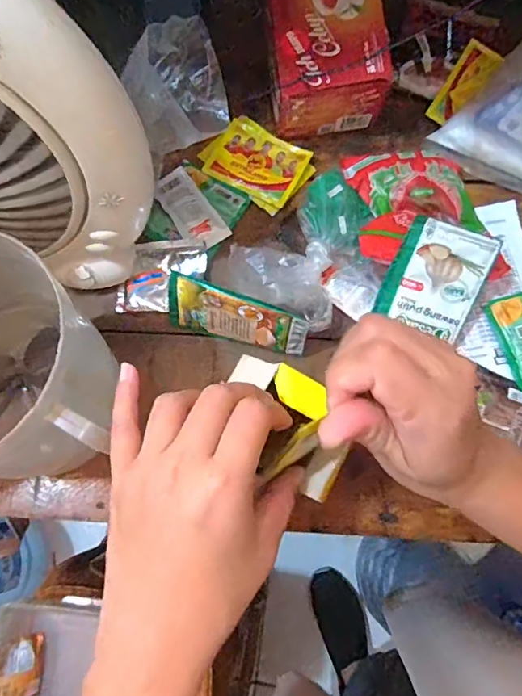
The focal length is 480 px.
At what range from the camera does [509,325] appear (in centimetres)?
38.2

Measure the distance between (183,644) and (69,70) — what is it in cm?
26.1

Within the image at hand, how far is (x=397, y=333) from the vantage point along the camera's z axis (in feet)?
0.692

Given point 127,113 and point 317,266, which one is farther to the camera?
point 317,266

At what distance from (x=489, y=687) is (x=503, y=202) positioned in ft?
1.144

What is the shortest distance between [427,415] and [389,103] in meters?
0.345

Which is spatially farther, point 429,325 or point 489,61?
point 489,61

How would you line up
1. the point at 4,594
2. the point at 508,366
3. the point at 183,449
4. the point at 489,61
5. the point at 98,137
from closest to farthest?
1. the point at 183,449
2. the point at 98,137
3. the point at 508,366
4. the point at 489,61
5. the point at 4,594

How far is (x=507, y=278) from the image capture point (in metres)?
0.395

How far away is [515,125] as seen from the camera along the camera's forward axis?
0.379m

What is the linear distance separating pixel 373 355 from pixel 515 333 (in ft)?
0.777

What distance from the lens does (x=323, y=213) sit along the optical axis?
1.256ft

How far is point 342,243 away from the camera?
15.13 inches

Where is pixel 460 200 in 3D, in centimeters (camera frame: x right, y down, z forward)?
(15.8, -11.8, 39.2)

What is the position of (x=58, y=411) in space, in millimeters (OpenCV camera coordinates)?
(-99, 31, 234)

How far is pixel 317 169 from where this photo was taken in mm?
423

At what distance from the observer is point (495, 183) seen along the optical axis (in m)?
0.415

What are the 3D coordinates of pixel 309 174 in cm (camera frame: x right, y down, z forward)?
(4.1, -15.1, 41.9)

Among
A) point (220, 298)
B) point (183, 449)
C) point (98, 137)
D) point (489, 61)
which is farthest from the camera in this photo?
point (489, 61)

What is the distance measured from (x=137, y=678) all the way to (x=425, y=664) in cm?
26.2

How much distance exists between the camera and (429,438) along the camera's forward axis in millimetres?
205

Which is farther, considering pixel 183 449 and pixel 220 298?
pixel 220 298

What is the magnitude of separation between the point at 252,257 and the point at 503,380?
20.9 cm
